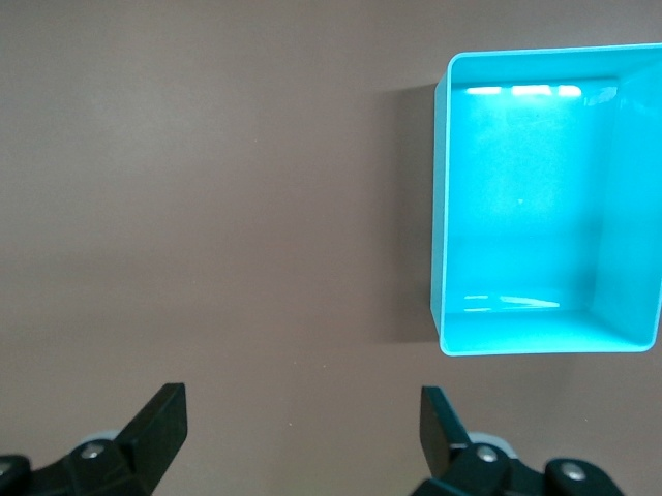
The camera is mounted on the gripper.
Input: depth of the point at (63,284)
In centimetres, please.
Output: Its depth is about 55.5 centimeters.
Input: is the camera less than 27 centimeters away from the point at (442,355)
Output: no
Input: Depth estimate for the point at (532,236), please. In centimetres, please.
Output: 52.0 centimeters from the camera.
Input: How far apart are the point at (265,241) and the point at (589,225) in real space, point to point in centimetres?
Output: Best guess: 42.2 centimeters.
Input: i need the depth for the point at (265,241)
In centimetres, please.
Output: Maybe 53.3 centimeters.
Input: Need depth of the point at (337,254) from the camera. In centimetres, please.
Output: I'd say 53.4 centimeters.
